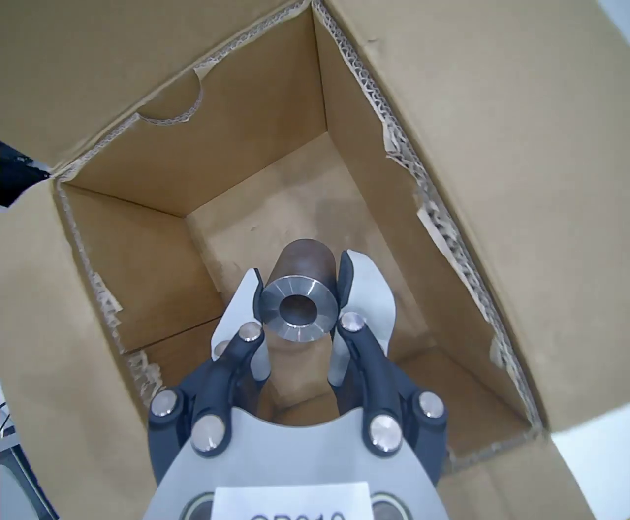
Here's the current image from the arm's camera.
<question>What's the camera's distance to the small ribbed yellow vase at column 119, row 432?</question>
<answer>I'd need a view that shows the small ribbed yellow vase, and this one doesn't.</answer>
<question>Distance of the spot at column 528, row 410 from the lens?</question>
<answer>about 12.3 cm</answer>
<question>Based on this photo, what's the distance between the hollow metal cylinder at column 301, row 295 and the spot at column 490, row 160?</question>
<answer>about 12.3 cm</answer>
<question>Find the distance between the spot at column 171, row 105 and the camera.</question>
<answer>about 17.0 cm</answer>
